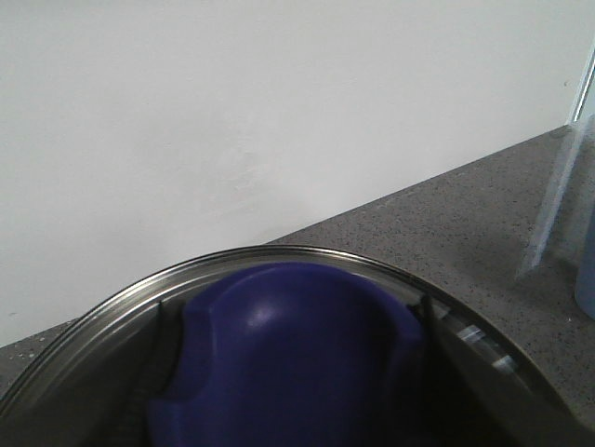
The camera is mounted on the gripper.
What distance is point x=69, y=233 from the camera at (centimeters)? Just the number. 32.9
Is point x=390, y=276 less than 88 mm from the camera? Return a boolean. false
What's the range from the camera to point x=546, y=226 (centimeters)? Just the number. 44.5
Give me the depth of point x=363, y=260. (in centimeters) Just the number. 19.4
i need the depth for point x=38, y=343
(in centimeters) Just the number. 34.2
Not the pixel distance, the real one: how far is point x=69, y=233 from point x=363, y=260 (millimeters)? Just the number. 235
